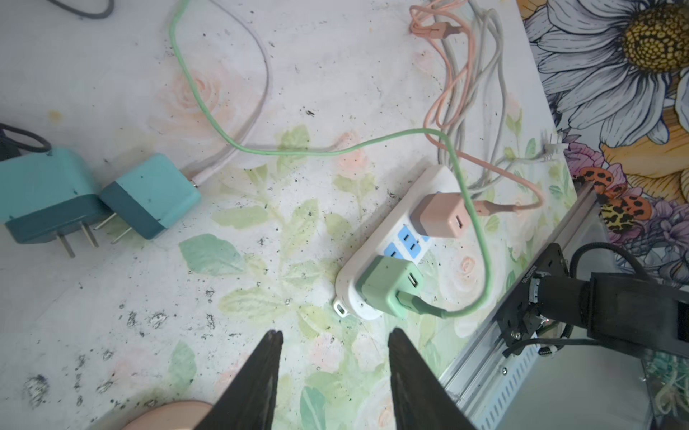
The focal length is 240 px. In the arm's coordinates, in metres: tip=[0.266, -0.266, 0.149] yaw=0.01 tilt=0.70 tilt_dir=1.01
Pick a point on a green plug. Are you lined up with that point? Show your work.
Green plug: at (388, 286)
Going straight down, the gripper lands at: (270, 283)
Offset right in the picture: about 0.079 m
Offset up in the picture: about 0.003 m
Picture right, in the arm's axes = (cos(yaw), sin(yaw)) = (cos(0.01), sin(0.01)) = (1.000, 0.010)
Picture up, in the arm's axes = (-sin(yaw), cos(yaw)) = (-0.010, 1.000)
Move = offset right * picture right + offset up * picture up = 0.079 * (1.000, 0.010) + 0.003 * (-0.010, 1.000) = (0.079, 0.004) m
Target = tip + move = (0.266, -0.266) + (0.079, 0.004) = (0.345, -0.262) m
Distance to move = sqrt(0.079^2 + 0.004^2) = 0.079 m
Lined up (within 0.02 m)? 0.079 >= 0.02, so no
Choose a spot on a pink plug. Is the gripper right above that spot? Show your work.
Pink plug: at (440, 216)
Going straight down, the gripper lands at: (270, 283)
Offset right in the picture: about 0.144 m
Offset up in the picture: about 0.056 m
Picture right, in the arm's axes = (cos(yaw), sin(yaw)) = (cos(0.01), sin(0.01)) = (1.000, 0.010)
Picture up, in the arm's axes = (-sin(yaw), cos(yaw)) = (-0.010, 1.000)
Move = offset right * picture right + offset up * picture up = 0.144 * (1.000, 0.010) + 0.056 * (-0.010, 1.000) = (0.143, 0.057) m
Target = tip + move = (0.266, -0.266) + (0.143, 0.057) = (0.409, -0.209) m
Distance to move = sqrt(0.143^2 + 0.057^2) = 0.154 m
Lined up (within 0.02 m)? 0.154 >= 0.02, so no
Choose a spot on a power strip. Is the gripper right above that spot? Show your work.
Power strip: at (354, 275)
Going straight down, the gripper lands at: (270, 283)
Offset right in the picture: about 0.073 m
Offset up in the picture: about 0.005 m
Picture right, in the arm's axes = (cos(yaw), sin(yaw)) = (cos(0.01), sin(0.01)) = (1.000, 0.010)
Picture up, in the arm's axes = (-sin(yaw), cos(yaw)) = (-0.010, 1.000)
Move = offset right * picture right + offset up * picture up = 0.073 * (1.000, 0.010) + 0.005 * (-0.010, 1.000) = (0.073, 0.006) m
Target = tip + move = (0.266, -0.266) + (0.073, 0.006) = (0.339, -0.260) m
Distance to move = sqrt(0.073^2 + 0.006^2) = 0.073 m
Lined up (within 0.02 m)? 0.073 >= 0.02, so no
